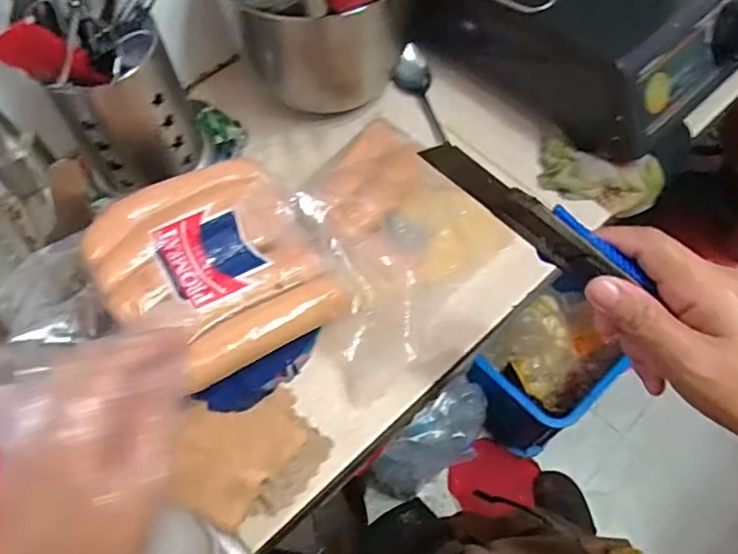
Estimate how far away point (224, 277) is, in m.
0.392
